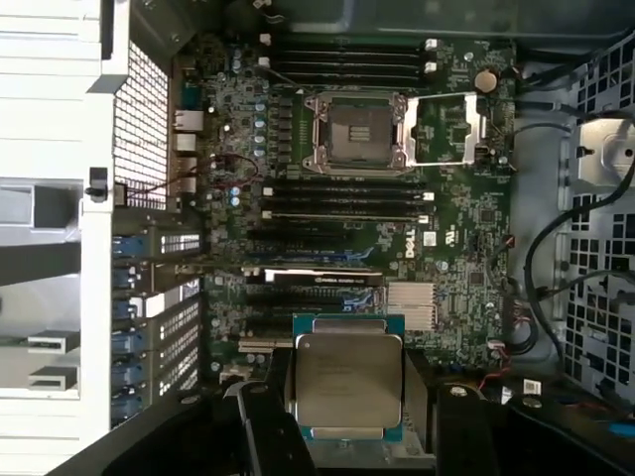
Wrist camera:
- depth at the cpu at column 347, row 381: 15.7 cm
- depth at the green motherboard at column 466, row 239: 36.6 cm
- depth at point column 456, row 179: 36.3 cm
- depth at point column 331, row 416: 15.8 cm
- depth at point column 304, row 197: 35.9 cm
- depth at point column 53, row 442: 40.0 cm
